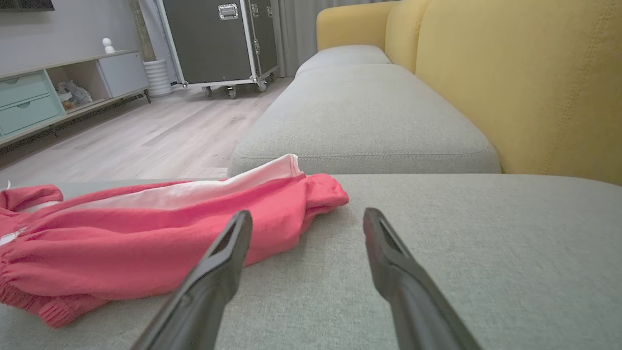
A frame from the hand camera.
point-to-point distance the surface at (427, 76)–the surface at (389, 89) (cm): 43
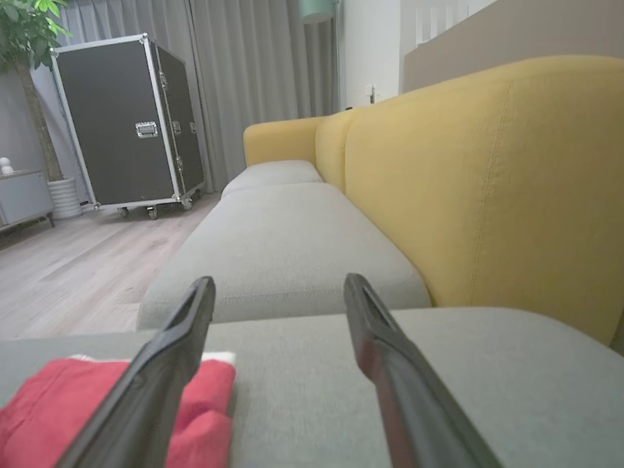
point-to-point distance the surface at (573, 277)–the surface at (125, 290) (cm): 147
